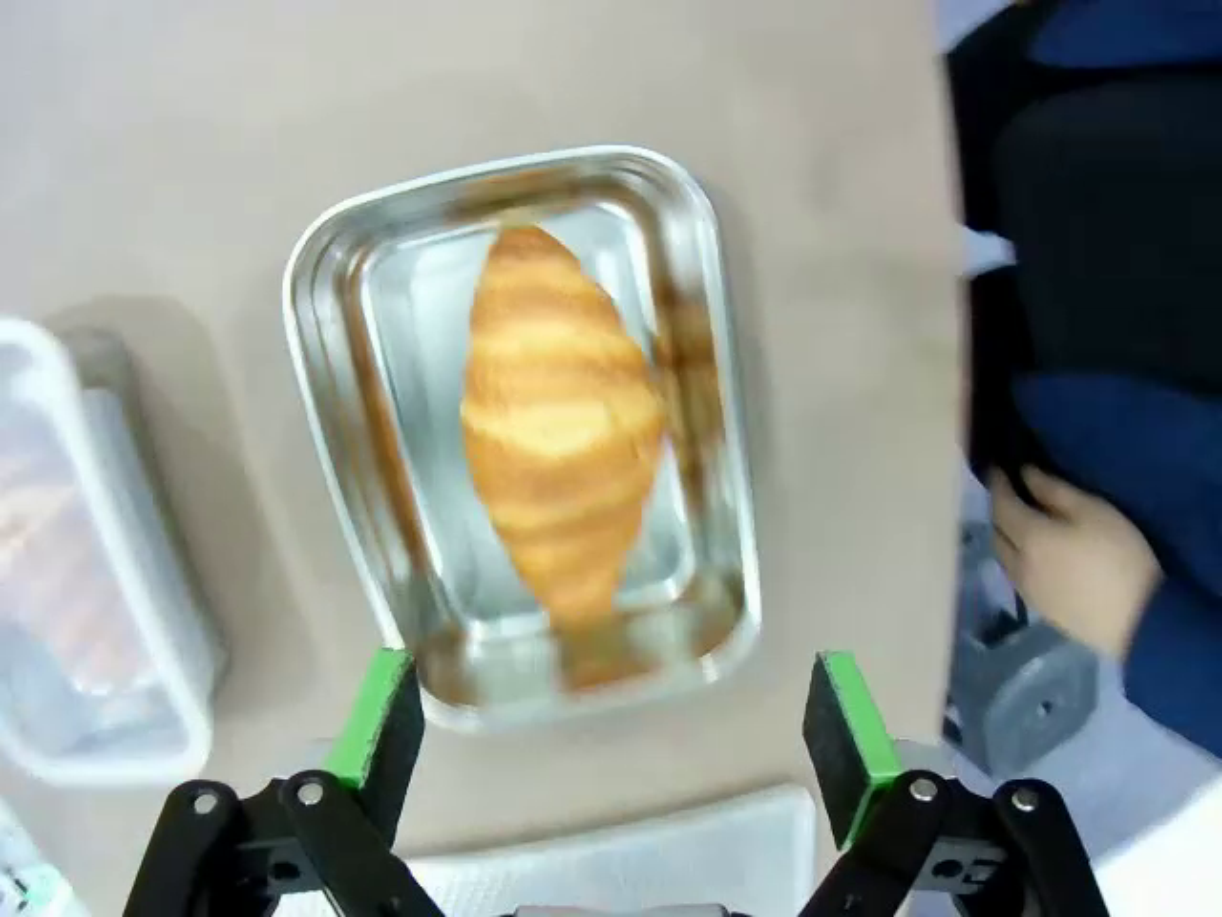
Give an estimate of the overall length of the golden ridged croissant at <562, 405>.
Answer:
0.121m.
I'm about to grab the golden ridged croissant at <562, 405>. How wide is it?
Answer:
0.066m.
